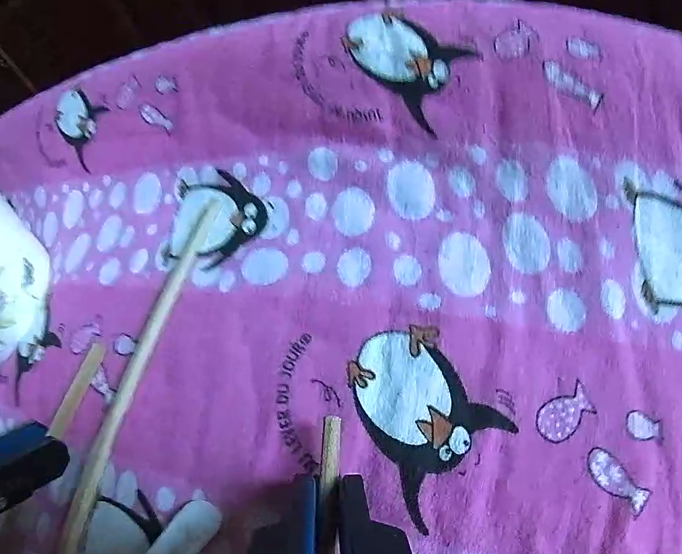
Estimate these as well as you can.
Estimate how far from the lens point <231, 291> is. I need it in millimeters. 167
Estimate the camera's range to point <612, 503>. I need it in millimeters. 97
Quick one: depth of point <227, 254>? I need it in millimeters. 177
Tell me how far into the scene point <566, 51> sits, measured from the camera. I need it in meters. 0.145
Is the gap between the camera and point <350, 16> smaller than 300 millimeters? Yes
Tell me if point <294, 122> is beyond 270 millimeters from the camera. No
